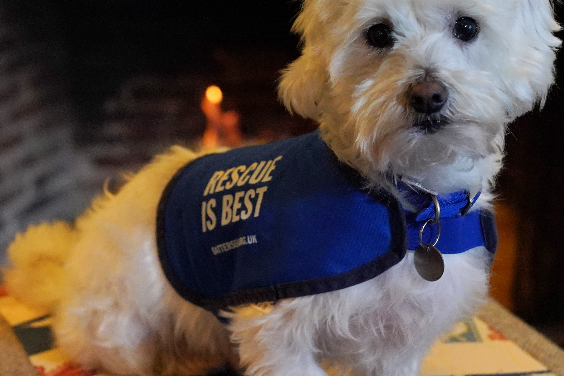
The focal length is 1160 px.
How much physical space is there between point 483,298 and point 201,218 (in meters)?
0.26

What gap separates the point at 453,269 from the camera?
0.94 meters

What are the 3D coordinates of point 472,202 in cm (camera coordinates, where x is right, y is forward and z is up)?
(16, 95, -1)

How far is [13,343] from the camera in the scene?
3.70 feet

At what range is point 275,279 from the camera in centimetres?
92

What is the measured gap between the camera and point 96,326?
105 centimetres

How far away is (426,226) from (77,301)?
36 centimetres

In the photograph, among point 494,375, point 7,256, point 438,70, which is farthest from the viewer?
point 7,256

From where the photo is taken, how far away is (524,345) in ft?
3.62

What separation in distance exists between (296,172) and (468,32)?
0.58 feet

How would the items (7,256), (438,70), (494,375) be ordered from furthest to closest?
(7,256)
(494,375)
(438,70)

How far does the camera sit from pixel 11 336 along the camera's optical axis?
1149 millimetres

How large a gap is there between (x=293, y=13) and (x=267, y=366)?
1.24 m

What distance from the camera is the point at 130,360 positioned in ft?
3.45

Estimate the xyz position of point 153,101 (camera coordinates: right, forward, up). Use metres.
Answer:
(-0.24, 2.24, 0.16)

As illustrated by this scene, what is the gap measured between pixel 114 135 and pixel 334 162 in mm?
1428

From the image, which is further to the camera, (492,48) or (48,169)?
(48,169)

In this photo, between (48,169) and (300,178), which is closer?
(300,178)

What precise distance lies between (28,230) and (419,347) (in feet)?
1.70

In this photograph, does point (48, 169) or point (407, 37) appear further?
point (48, 169)

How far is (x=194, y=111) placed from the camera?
2224 mm

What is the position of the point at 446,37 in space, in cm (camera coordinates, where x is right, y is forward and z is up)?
(12, 87, 11)

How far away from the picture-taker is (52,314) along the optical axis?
3.94ft
